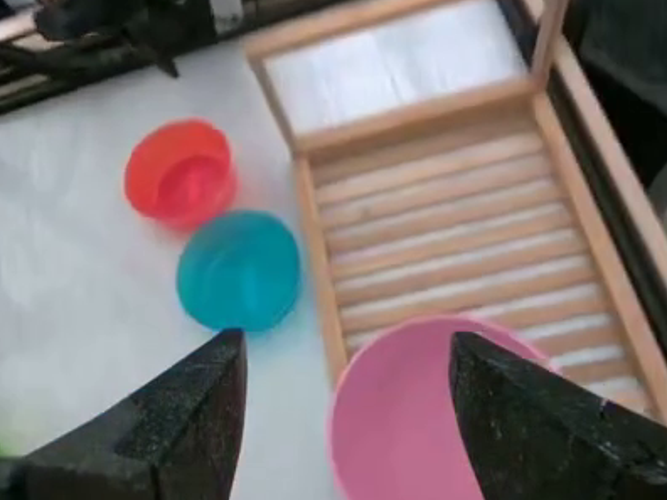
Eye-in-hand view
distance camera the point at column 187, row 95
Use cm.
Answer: 67.0 cm.
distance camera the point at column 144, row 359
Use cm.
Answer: 53.3 cm.
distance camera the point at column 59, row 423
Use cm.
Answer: 52.0 cm.
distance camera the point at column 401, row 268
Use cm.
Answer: 51.5 cm.
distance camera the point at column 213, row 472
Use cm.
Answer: 8.4 cm.
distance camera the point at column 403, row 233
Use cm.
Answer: 52.6 cm.
